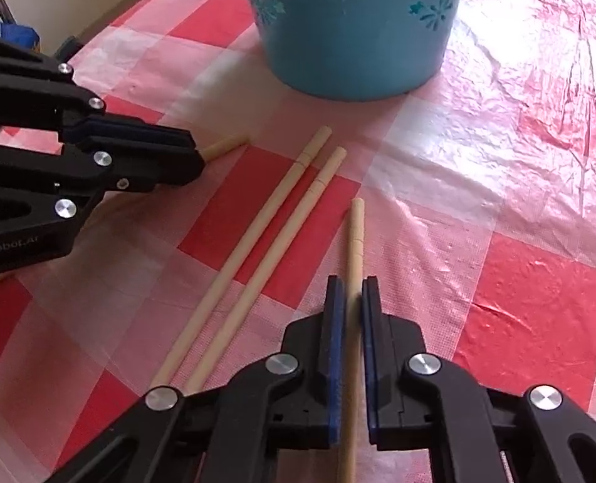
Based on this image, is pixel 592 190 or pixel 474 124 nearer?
pixel 592 190

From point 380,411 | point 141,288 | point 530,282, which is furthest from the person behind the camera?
point 141,288

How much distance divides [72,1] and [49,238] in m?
1.211

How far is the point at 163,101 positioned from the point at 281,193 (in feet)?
0.317

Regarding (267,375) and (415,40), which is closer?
(267,375)

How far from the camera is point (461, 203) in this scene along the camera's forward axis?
0.141 m

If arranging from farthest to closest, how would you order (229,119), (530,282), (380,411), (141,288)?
1. (229,119)
2. (141,288)
3. (530,282)
4. (380,411)

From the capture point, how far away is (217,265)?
0.478 ft

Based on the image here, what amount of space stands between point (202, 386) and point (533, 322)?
117 mm

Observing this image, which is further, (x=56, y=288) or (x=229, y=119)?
(x=229, y=119)

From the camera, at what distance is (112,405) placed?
12.5 cm

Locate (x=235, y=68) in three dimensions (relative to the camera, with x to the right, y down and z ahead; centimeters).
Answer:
(-3.7, -9.4, 19.6)

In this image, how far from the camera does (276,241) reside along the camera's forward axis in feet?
0.468

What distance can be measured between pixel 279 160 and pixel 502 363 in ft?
0.392

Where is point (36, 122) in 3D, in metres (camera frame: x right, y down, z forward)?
(-0.110, -0.044, 0.126)

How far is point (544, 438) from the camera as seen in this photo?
52 millimetres

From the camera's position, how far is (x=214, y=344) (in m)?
0.130

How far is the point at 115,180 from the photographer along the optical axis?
0.419 ft

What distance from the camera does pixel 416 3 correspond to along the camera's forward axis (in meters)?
0.122

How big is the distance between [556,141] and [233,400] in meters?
0.170

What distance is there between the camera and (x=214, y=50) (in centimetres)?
20.6

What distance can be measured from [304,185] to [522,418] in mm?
118

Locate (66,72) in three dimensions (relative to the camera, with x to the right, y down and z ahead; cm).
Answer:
(-10.4, -6.8, 13.4)
